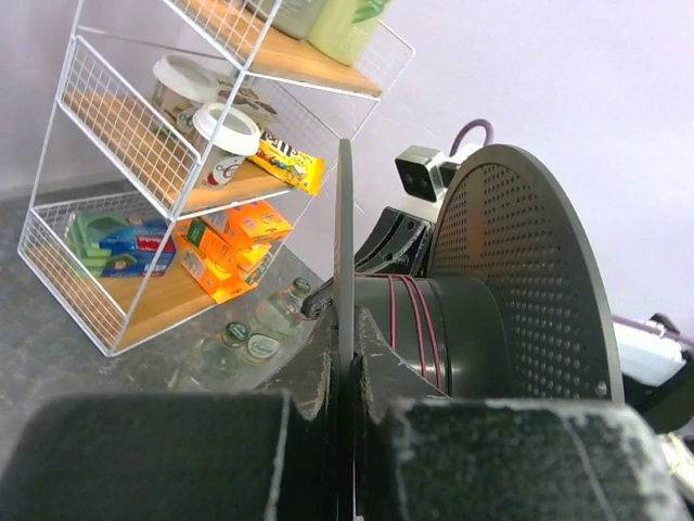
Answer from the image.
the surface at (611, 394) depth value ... 0.10 m.
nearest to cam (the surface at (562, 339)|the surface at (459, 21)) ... The surface at (562, 339).
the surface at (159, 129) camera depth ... 0.50 m.
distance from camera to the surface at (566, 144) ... 0.72 m.
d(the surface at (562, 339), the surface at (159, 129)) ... 0.50 m.
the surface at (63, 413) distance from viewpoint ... 0.03 m.
